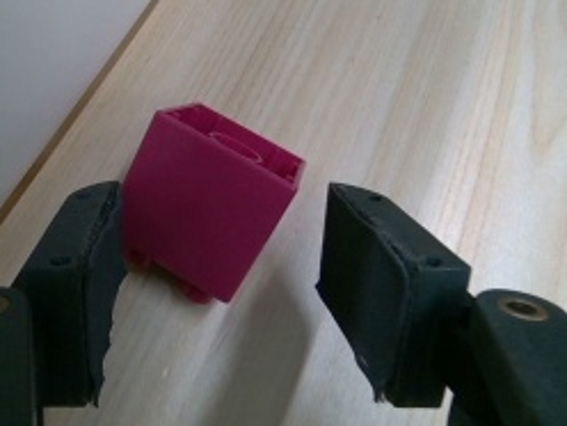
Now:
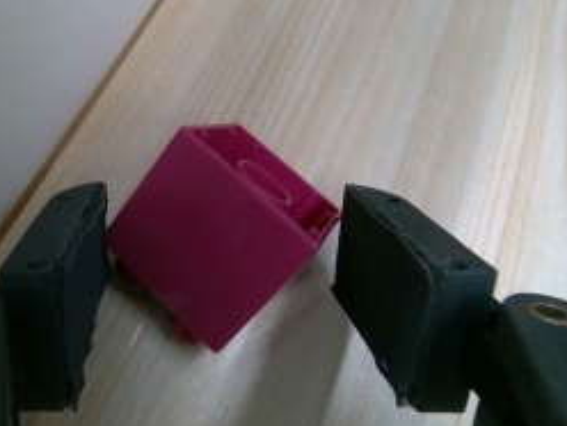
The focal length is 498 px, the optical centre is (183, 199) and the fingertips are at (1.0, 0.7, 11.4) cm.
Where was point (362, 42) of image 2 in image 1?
[349, 23]
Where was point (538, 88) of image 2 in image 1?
[508, 66]
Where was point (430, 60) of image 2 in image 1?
[411, 40]
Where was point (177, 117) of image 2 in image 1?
[182, 87]
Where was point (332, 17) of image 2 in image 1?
[323, 1]
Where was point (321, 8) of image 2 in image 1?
out of view
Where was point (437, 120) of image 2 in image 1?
[416, 93]
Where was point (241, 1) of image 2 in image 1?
out of view
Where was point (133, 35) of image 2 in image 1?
[142, 14]
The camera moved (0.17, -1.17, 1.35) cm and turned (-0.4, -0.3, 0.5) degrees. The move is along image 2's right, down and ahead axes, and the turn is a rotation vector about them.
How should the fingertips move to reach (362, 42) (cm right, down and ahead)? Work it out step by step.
In image 1: (349, 23)
Lens distortion: small
Without the rotation = (349, 23) rotated by (0.4, 0.3, -0.5) degrees = (351, 17)
Disparity in y = 17 - 42 = -25 px
Pixels from centre = 17 - 199 = -182 px
Depth = (focal length * move down - pixels from centre * move ahead) / disparity = (498 * (-1.17) - (-182) * 1.35) / (-25) = (-582.66 - (-245.7)) / (-25) = -336.96 / (-25) = 13.5 cm
Right of the camera = (x - centre x) * depth / focal length = (362 - 183) * 13.5 / 498 = 4.9 cm
Down from the camera = (y - centre y) * depth / focal length = (42 - 199) * 13.5 / 498 = -4.3 cm
From the fingertips = (right, down, depth) - fingertips = (4.9, -4.3, 13.5) - (1.0, 0.7, 11.4) = (3.9, -5.0, 2.1) cm
Between the fingers? no
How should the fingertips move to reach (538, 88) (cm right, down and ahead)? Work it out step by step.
In image 1: (508, 66)
Lens distortion: small
Without the rotation = (508, 66) rotated by (0.4, 0.3, -0.5) degrees = (511, 59)
Disparity in y = 59 - 88 = -29 px
Pixels from centre = 59 - 199 = -140 px
Depth = (focal length * move down - pixels from centre * move ahead) / disparity = (498 * (-1.17) - (-140) * 1.35) / (-29) = (-582.66 - (-189)) / (-29) = -393.66 / (-29) = 13.6 cm
Right of the camera = (x - centre x) * depth / focal length = (538 - 183) * 13.6 / 498 = 9.7 cm
Down from the camera = (y - centre y) * depth / focal length = (88 - 199) * 13.6 / 498 = -3.0 cm
From the fingertips = (right, down, depth) - fingertips = (9.7, -3.0, 13.6) - (1.0, 0.7, 11.4) = (8.7, -3.7, 2.2) cm
Between the fingers? no
